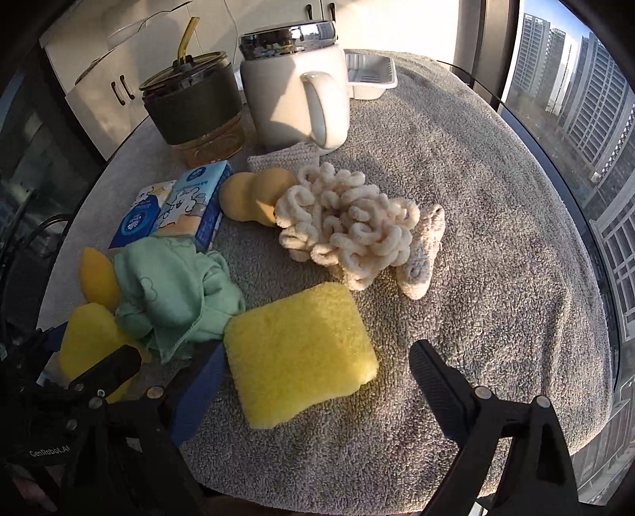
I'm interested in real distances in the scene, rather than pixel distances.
**Question:** Measure the straight-line distance from the point at (139, 241) to the point at (300, 366).
**Answer:** 9.6cm

**Question:** Measure the straight-line distance from the point at (373, 91) to the point at (174, 401).
**Answer:** 32.9cm

**Question:** Measure the straight-line distance from the point at (443, 346) to the point at (481, 143).
**Answer:** 22.9cm

**Question:** Distance from camera to the point at (314, 272): does it exceed 22cm? Return a boolean.
**Answer:** false

